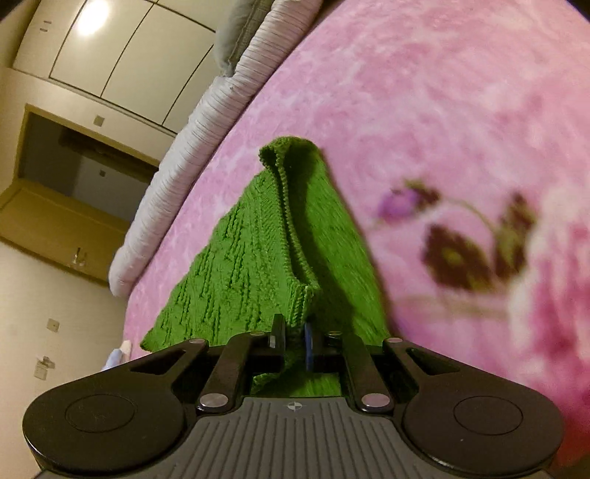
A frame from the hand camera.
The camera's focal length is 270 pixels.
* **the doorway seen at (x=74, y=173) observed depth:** 208cm.
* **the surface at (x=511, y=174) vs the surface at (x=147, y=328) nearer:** The surface at (x=511, y=174).
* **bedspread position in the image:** (x=443, y=111)
